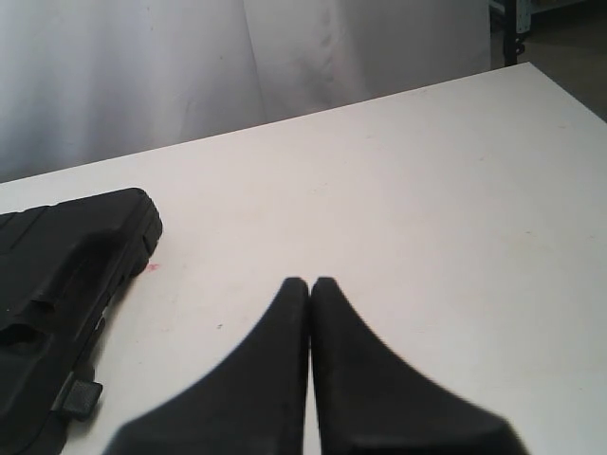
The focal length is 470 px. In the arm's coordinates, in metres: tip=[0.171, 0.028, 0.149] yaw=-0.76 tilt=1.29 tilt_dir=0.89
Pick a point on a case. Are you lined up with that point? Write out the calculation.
Case: pixel (57, 283)
Going straight down, the gripper lands: below the image
Offset right in the image ≈ -0.246 m
Offset up in the image ≈ 0.204 m
Image right, in the arm's axes = (cos(yaw), sin(yaw)) = (cos(-0.76), sin(-0.76)) = (0.725, -0.689)
Image up, in the arm's axes = (-sin(yaw), cos(yaw)) = (0.689, 0.725)
Move = offset right × image right + offset up × image up = -0.246 × (0.725, -0.689) + 0.204 × (0.689, 0.725) = (-0.038, 0.317) m
Target = tip + move = (0.171, 0.028) + (-0.038, 0.317) = (0.133, 0.345) m
Length of the move = √((-0.038)² + 0.317²) = 0.319 m
Lined up (within 0.02 m)? 0.319 ≥ 0.02, so no
